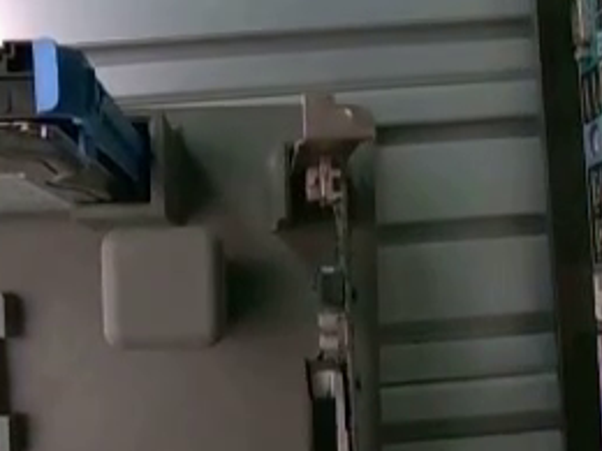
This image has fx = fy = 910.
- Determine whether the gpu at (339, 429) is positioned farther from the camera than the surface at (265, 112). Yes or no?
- No.
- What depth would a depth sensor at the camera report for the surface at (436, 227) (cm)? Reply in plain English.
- The surface at (436, 227) appears at a camera distance of 37.0 cm.
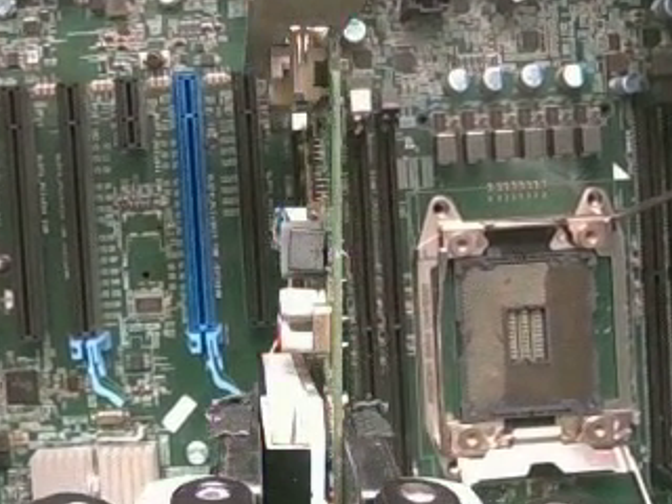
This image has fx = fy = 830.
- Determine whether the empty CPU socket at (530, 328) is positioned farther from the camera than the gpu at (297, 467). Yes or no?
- Yes.
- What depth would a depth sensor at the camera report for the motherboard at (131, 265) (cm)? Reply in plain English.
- The motherboard at (131, 265) appears at a camera distance of 29.3 cm.
